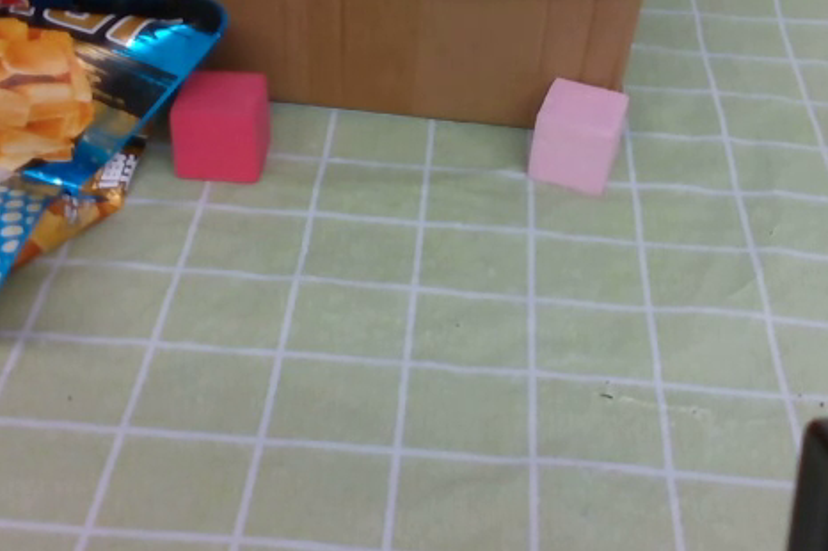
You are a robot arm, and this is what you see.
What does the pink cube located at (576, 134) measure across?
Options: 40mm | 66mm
40mm
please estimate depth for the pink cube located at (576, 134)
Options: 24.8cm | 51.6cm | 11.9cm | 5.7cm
51.6cm
